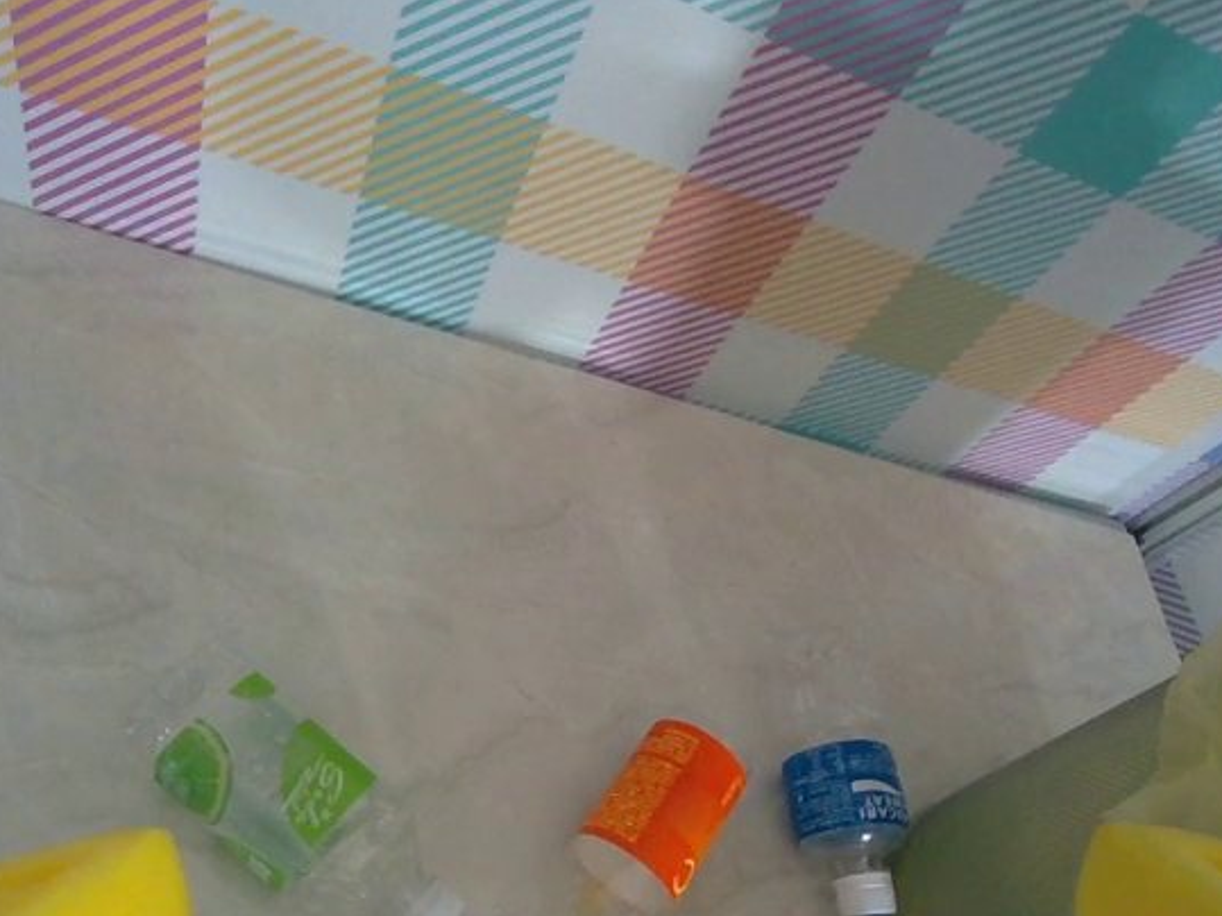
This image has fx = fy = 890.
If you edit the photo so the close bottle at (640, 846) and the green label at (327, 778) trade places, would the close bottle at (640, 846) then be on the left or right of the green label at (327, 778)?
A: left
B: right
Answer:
A
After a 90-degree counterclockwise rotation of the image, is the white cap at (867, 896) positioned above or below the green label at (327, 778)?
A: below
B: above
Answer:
B
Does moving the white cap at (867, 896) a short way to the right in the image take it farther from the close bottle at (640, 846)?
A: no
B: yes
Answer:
B
